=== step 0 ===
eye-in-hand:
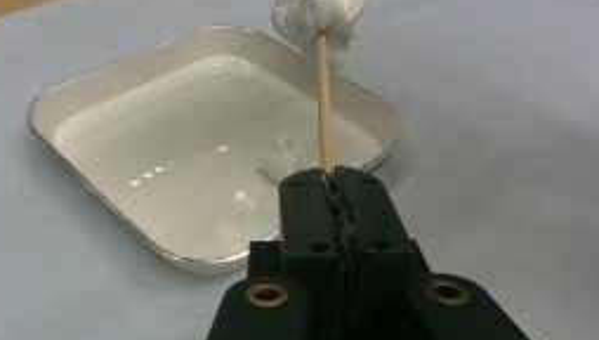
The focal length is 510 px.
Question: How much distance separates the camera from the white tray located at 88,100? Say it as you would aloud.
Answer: two hundred seventy-nine millimetres

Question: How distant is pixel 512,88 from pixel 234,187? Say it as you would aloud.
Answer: two hundred two millimetres

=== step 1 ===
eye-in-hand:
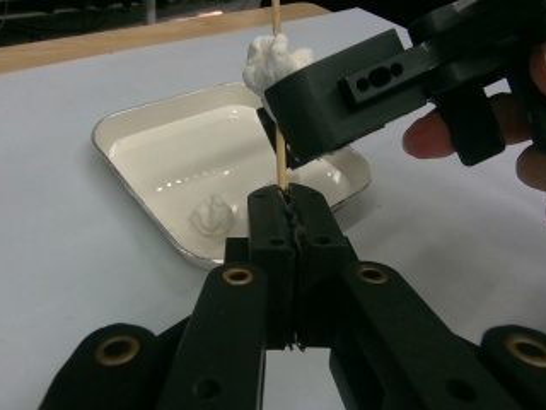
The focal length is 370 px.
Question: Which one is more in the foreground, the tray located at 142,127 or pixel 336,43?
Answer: the tray located at 142,127

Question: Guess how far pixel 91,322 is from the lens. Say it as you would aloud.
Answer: one hundred sixty-nine millimetres

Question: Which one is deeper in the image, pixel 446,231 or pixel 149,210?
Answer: pixel 446,231

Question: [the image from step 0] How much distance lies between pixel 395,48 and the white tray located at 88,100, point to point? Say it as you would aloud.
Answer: two hundred six millimetres

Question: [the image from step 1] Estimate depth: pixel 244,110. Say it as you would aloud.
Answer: three hundred seventeen millimetres

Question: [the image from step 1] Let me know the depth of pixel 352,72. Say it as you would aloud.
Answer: ninety millimetres

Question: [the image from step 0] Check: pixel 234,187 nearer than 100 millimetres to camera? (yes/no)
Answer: no

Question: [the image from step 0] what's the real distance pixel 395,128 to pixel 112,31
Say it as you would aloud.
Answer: two hundred eight millimetres

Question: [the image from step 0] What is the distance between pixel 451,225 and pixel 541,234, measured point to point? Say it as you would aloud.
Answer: forty-three millimetres

